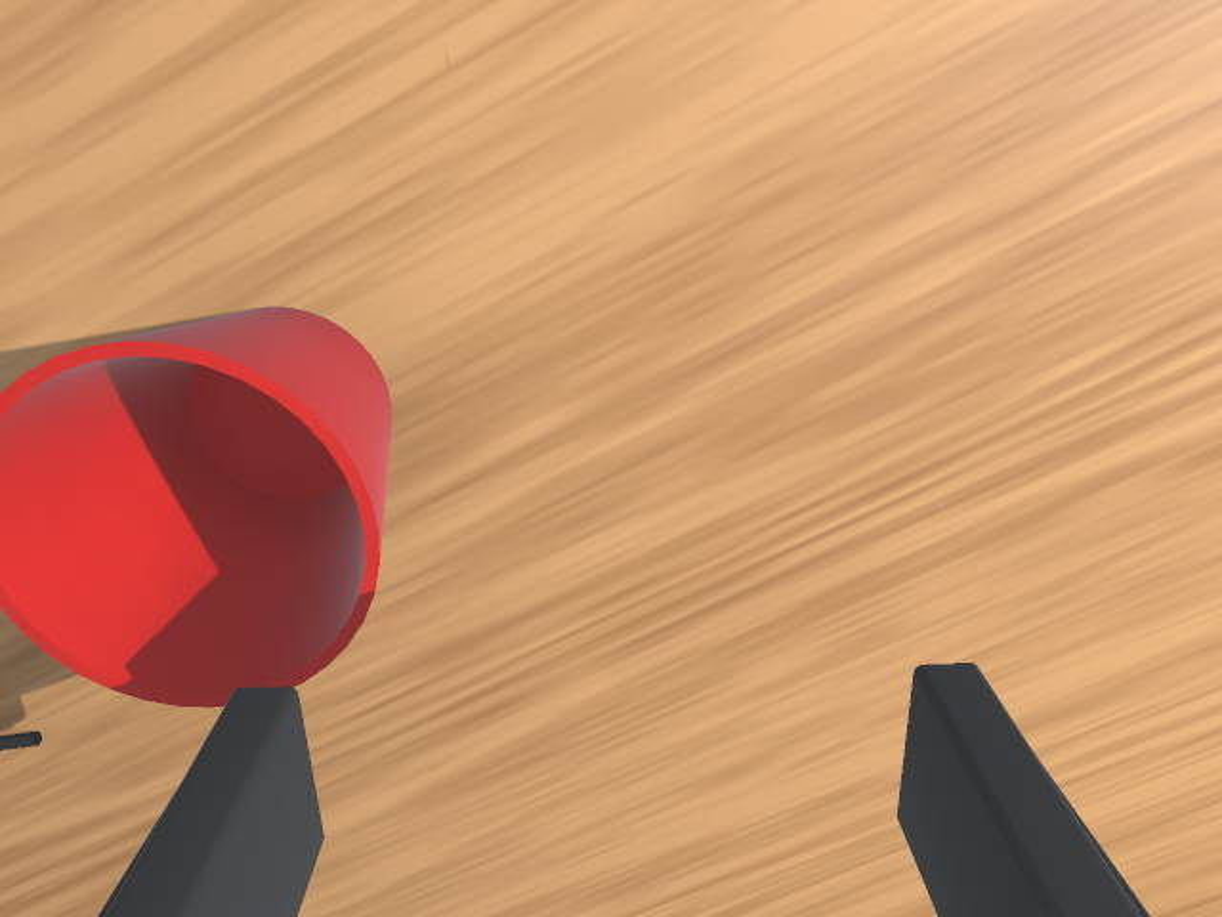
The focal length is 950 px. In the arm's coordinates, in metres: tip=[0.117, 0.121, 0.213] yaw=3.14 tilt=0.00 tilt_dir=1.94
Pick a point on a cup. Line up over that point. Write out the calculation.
Cup: pixel (195, 503)
Spot straight below the gripper: (597, 387)
Gap right in the picture ≈ -0.109 m
Gap up in the picture ≈ -0.022 m
Picture right, in the arm's axes = (cos(yaw), sin(yaw)) = (cos(3.14), sin(3.14)) = (-1.000, 0.002)
Picture up, in the arm's axes = (-sin(yaw), cos(yaw)) = (-0.002, -1.000)
Move = gap right * picture right + gap up * picture up = -0.109 * (-1.000, 0.002) + (-0.022) * (-0.002, -1.000) = (0.109, 0.022) m
Goal = tip + move = (0.117, 0.121) + (0.109, 0.022) = (0.226, 0.143) m
Distance to move = sqrt(0.109^2 + 0.022^2) = 0.111 m
Lined up before moving (within 0.02 m)? 0.111 >= 0.02, so no
